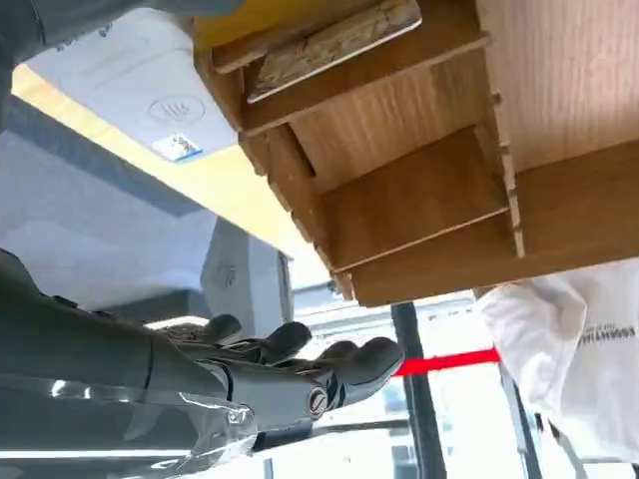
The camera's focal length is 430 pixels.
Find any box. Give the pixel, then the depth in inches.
(421, 189), 9.2 inches
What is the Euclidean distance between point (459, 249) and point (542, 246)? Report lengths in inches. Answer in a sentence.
The actual distance between point (459, 249) and point (542, 246) is close to 1.6 inches.
